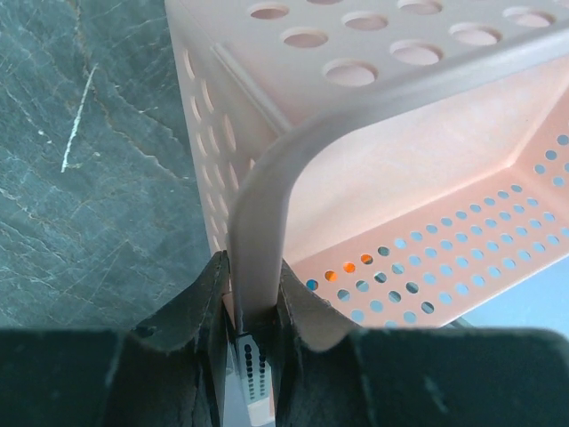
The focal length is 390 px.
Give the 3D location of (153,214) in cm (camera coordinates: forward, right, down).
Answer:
(28.8, -10.1, 0.1)

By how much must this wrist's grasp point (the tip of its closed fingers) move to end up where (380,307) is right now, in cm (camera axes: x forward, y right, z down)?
(11.8, 7.9, 4.7)

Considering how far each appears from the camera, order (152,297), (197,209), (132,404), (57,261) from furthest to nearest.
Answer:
(152,297), (197,209), (57,261), (132,404)

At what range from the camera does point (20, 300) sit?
0.26m

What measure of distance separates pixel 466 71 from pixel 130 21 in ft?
0.63

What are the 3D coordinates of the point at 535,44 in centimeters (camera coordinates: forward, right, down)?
(10.1, 6.2, -4.2)

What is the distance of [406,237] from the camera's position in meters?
0.30

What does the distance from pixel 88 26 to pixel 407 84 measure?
18.8 cm

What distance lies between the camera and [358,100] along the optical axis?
84 millimetres

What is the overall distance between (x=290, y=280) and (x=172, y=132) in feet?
0.62

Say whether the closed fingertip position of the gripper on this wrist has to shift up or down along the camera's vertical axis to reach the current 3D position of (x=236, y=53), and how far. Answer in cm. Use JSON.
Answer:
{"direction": "up", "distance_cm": 6.1}

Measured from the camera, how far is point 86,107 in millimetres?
219

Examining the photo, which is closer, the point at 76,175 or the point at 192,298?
the point at 192,298

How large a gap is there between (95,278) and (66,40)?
0.17 m

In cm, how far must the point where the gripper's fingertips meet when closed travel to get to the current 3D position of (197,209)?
17.4

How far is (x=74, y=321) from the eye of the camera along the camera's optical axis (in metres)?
0.29

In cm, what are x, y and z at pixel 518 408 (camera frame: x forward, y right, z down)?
(3.2, 1.8, 1.5)

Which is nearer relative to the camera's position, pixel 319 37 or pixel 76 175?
pixel 319 37

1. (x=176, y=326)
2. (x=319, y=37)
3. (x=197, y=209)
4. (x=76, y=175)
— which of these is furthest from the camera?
(x=197, y=209)

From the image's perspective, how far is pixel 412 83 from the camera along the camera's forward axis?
0.290 ft

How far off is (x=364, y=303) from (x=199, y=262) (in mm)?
156

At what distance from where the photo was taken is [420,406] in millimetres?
31

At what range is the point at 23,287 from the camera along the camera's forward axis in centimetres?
25.2

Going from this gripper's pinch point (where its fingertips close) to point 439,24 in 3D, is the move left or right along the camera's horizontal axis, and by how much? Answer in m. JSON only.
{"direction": "right", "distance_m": 0.058}

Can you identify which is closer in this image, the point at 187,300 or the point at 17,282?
the point at 187,300

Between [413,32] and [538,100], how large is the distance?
0.813ft

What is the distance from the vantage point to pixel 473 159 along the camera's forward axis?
1.045 feet
